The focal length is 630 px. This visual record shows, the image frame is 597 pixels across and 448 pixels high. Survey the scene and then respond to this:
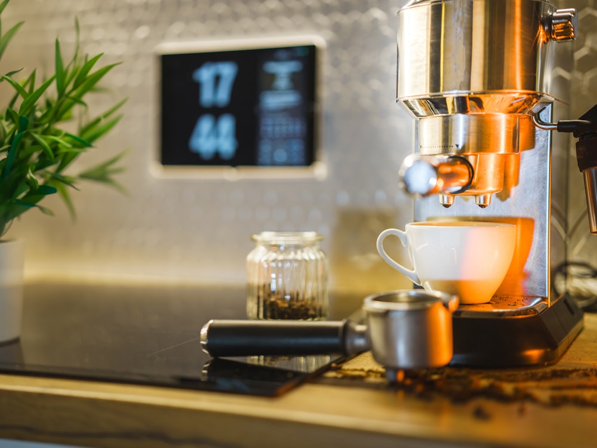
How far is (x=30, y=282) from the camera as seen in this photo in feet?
4.46

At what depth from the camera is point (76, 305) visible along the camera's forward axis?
108 centimetres

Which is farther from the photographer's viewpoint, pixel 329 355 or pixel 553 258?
pixel 553 258

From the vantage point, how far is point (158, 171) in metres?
1.39

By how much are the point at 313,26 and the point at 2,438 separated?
0.94m

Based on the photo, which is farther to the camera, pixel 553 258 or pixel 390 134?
pixel 390 134

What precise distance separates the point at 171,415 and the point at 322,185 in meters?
0.77

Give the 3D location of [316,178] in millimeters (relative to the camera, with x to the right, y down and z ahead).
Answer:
(36, -92, 1271)

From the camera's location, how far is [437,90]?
0.67 metres

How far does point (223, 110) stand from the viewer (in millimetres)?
1315

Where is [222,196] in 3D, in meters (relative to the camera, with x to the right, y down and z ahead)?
(-0.16, -0.06, 1.35)

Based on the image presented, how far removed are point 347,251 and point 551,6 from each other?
2.16 ft

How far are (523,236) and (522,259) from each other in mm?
29

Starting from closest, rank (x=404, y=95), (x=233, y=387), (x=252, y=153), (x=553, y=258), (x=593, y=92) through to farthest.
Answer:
(x=233, y=387)
(x=404, y=95)
(x=553, y=258)
(x=593, y=92)
(x=252, y=153)

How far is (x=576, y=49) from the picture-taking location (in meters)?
1.08

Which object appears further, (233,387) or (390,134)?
(390,134)

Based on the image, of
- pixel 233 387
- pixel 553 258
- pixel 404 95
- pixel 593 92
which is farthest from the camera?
pixel 593 92

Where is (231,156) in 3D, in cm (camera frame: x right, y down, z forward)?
(-14, -14, 132)

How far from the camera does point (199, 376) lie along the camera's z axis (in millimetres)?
625

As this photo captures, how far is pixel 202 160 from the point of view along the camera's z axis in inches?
52.7

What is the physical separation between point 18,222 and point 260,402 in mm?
1182

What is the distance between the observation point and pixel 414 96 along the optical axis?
2.26 feet

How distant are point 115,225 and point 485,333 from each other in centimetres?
99
